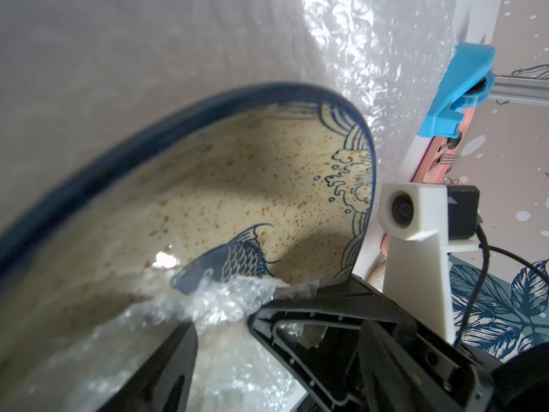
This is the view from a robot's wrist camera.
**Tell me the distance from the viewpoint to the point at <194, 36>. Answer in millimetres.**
~60 millimetres

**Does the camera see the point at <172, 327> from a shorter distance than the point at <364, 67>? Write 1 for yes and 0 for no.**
1

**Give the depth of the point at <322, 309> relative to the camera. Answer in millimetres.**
~123 millimetres

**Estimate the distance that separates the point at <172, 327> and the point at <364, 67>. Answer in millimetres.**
~144 millimetres

